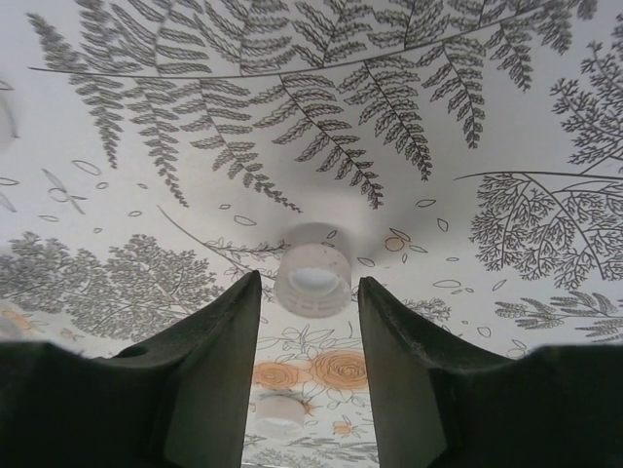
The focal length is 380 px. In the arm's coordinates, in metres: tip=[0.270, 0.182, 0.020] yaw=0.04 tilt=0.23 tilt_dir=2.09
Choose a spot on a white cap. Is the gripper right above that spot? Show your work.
White cap: pixel (313, 279)
Spot straight below the gripper: (310, 272)
Gap right in the picture: about 0.002 m
Gap up in the picture: about -0.004 m
Picture right, in the arm's axes = (cos(yaw), sin(yaw)) = (cos(0.04), sin(0.04)) = (0.999, 0.040)
Picture up, in the arm's axes = (-sin(yaw), cos(yaw)) = (-0.040, 0.999)
Move = gap right * picture right + gap up * picture up = 0.002 * (0.999, 0.040) + (-0.004) * (-0.040, 0.999) = (0.002, -0.004) m
New position = tip + move = (0.270, 0.182) + (0.002, -0.004) = (0.272, 0.178) m
Length of the move = sqrt(0.002^2 + (-0.004)^2) = 0.004 m
Lined up (within 0.02 m)? 0.004 < 0.02, so yes
